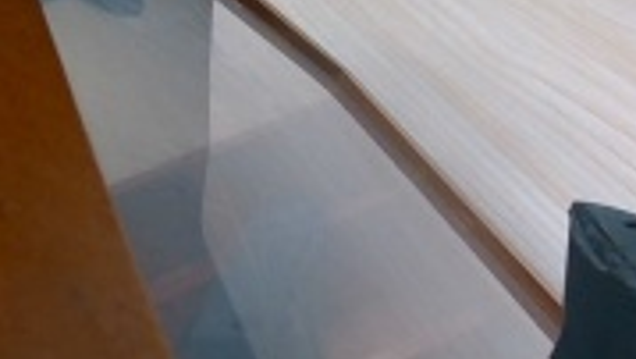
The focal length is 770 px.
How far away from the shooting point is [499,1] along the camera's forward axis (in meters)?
0.459

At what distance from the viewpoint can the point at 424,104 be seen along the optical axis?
398 mm

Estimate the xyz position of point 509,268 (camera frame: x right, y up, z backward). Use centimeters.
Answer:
(7.4, -3.4, -29.2)

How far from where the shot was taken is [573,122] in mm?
364

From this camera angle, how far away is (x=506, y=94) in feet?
1.282

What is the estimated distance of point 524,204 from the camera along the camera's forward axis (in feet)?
1.080

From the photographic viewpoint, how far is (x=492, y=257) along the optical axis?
291mm

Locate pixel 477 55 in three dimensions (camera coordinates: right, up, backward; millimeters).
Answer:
(89, 68, -423)

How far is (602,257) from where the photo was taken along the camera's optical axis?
9.3cm

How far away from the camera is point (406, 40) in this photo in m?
0.448

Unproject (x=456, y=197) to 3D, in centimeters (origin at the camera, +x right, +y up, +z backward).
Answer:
(6.1, -0.8, -33.2)

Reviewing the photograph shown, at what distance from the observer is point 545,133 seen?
14.26 inches
